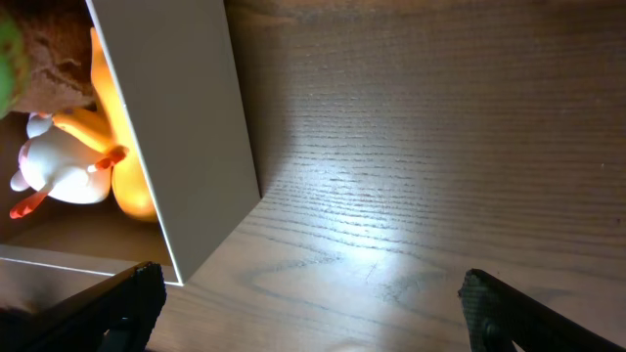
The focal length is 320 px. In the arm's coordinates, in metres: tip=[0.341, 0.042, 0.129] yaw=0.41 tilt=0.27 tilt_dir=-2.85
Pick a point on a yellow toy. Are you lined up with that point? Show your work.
Yellow toy: pixel (105, 135)
Spot straight below the gripper: (364, 149)
Error right in the picture ≈ -0.154 m
Error up in the picture ≈ 0.015 m
Picture right, in the arm's axes = (cos(yaw), sin(yaw)) = (cos(0.41), sin(0.41)) = (0.917, 0.399)
Picture up, in the arm's axes = (-sin(yaw), cos(yaw)) = (-0.399, 0.917)
Move = error right * picture right + error up * picture up = -0.154 * (0.917, 0.399) + 0.015 * (-0.399, 0.917) = (-0.147, -0.048) m
New position = tip + move = (0.341, 0.042) + (-0.147, -0.048) = (0.194, -0.006) m
Length of the move = sqrt((-0.147)^2 + (-0.048)^2) = 0.155 m
Lined up (within 0.02 m)? 0.155 >= 0.02, so no
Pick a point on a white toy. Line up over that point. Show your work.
White toy: pixel (57, 159)
Spot straight below the gripper: (364, 149)
Error right in the picture ≈ -0.177 m
Error up in the picture ≈ 0.002 m
Picture right, in the arm's axes = (cos(yaw), sin(yaw)) = (cos(0.41), sin(0.41)) = (0.917, 0.399)
Picture up, in the arm's axes = (-sin(yaw), cos(yaw)) = (-0.399, 0.917)
Move = error right * picture right + error up * picture up = -0.177 * (0.917, 0.399) + 0.002 * (-0.399, 0.917) = (-0.163, -0.069) m
New position = tip + move = (0.341, 0.042) + (-0.163, -0.069) = (0.178, -0.027) m
Length of the move = sqrt((-0.163)^2 + (-0.069)^2) = 0.177 m
Lined up before the move (within 0.02 m)? 0.177 >= 0.02, so no
